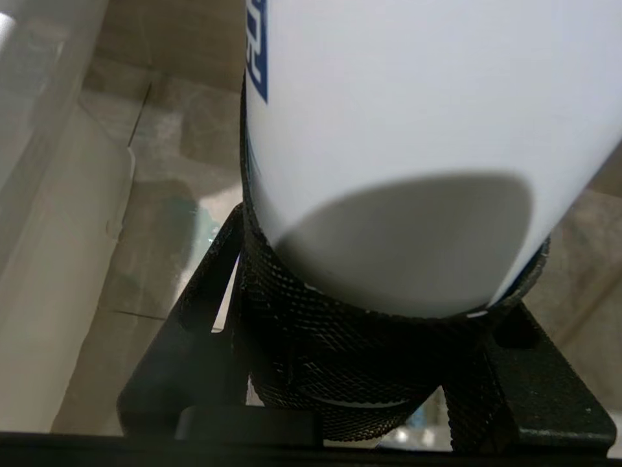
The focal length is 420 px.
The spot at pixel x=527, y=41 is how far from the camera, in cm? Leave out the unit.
4.1

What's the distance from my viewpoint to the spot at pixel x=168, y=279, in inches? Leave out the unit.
21.4

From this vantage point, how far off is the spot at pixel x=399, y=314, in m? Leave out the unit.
0.065

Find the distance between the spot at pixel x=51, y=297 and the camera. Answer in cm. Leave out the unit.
41.2

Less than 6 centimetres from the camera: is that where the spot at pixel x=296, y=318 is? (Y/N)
N.

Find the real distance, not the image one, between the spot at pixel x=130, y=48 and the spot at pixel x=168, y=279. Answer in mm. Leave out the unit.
364

